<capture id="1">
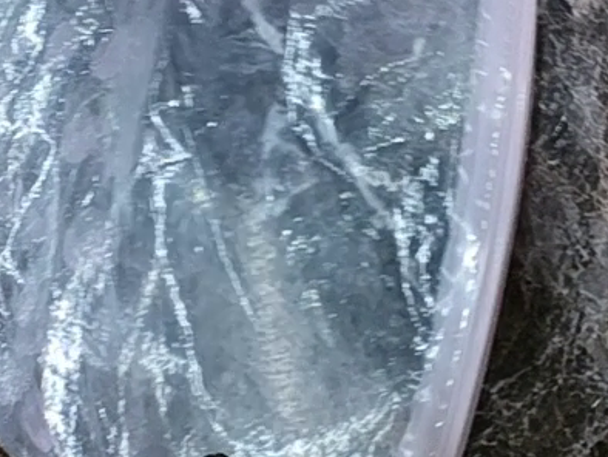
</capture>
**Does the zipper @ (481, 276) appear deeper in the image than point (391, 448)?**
No.

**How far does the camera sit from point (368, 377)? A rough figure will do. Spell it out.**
Fifteen centimetres.

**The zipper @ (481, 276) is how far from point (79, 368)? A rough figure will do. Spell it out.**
Sixteen centimetres.

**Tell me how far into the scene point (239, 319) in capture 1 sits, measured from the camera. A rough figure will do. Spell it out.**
Seventeen centimetres.

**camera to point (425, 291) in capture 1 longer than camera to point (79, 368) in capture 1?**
No.

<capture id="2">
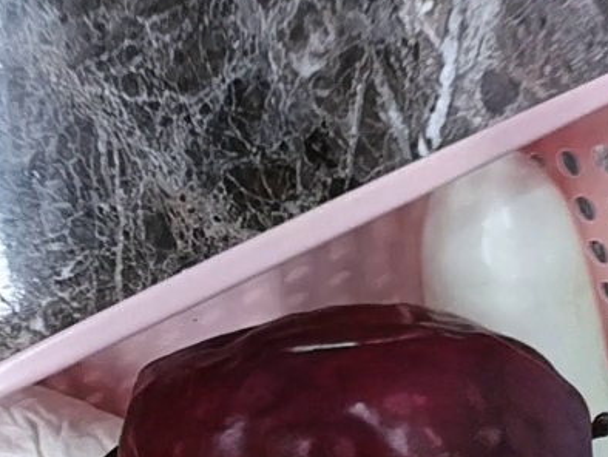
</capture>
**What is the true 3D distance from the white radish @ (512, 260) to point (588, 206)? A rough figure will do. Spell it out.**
Four centimetres.

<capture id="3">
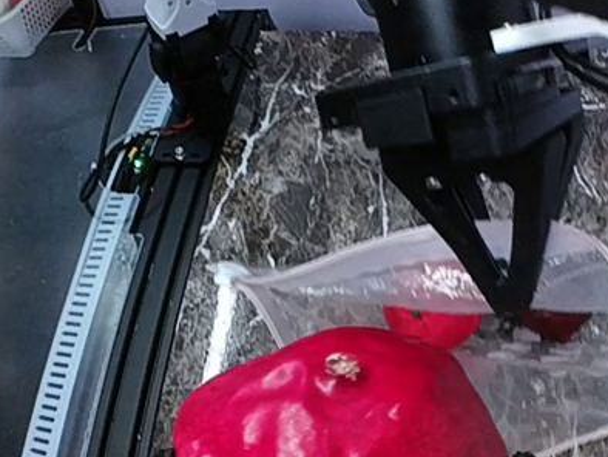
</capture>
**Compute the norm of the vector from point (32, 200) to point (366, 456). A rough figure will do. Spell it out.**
Sixty-two centimetres.

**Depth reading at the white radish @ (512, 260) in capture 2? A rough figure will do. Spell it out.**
Thirteen centimetres.

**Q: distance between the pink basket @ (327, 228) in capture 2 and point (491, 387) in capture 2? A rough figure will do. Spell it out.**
Four centimetres.

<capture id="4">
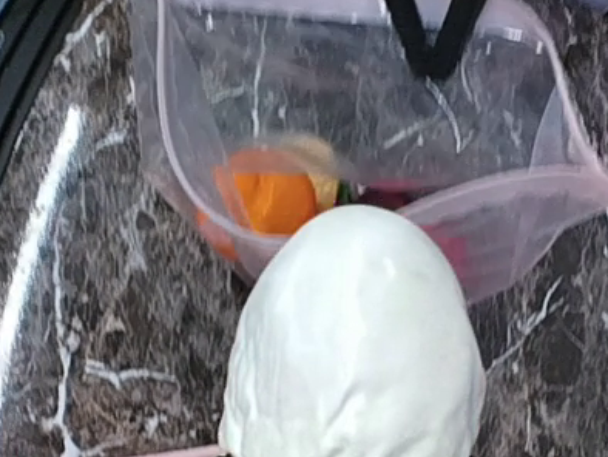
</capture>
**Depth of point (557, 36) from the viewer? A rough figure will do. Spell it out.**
Sixty-three centimetres.

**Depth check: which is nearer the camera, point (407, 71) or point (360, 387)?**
Point (360, 387).

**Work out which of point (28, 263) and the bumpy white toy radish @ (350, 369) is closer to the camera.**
The bumpy white toy radish @ (350, 369).

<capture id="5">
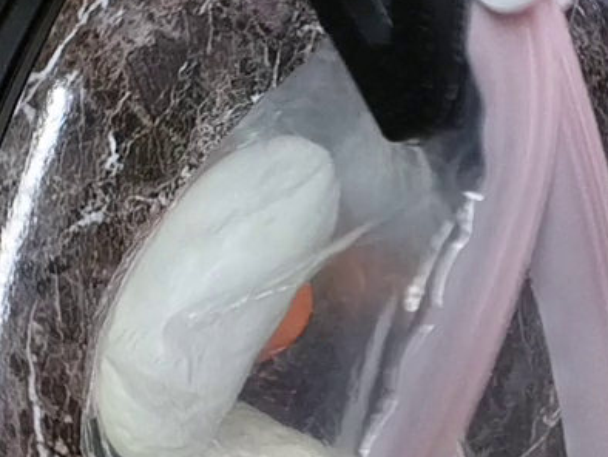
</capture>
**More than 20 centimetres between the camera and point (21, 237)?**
Yes.

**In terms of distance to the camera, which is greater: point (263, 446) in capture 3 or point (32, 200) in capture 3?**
Point (32, 200) in capture 3.

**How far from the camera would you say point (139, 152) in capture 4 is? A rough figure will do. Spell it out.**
Forty-three centimetres.

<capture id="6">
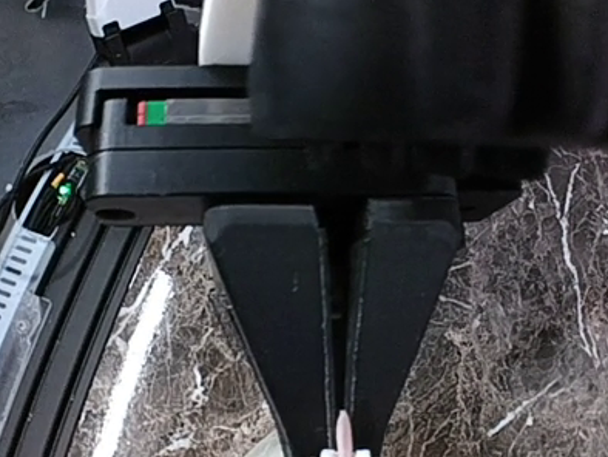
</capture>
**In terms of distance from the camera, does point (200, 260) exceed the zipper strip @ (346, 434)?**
Yes.

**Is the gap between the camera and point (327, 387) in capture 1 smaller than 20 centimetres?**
Yes.

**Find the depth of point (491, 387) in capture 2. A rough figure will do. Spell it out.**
Seven centimetres.

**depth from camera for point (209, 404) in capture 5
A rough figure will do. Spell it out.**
Sixteen centimetres.

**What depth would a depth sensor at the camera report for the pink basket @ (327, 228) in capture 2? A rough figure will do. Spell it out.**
Eight centimetres.

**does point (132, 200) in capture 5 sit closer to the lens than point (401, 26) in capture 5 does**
No.

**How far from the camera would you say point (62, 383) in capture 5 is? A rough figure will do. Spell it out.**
Thirty-two centimetres.

